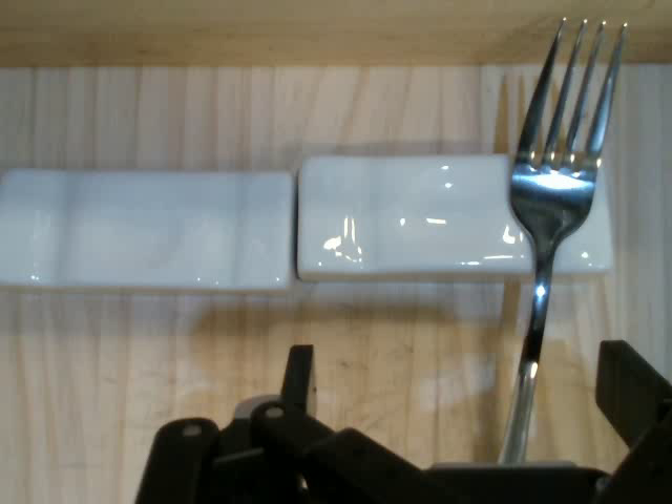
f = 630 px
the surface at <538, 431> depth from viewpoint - 225 mm
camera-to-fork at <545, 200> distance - 209 mm
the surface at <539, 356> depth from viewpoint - 213 mm
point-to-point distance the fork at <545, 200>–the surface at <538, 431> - 82 mm
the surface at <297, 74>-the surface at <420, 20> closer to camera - The surface at <420, 20>
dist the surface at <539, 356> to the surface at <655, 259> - 58 mm
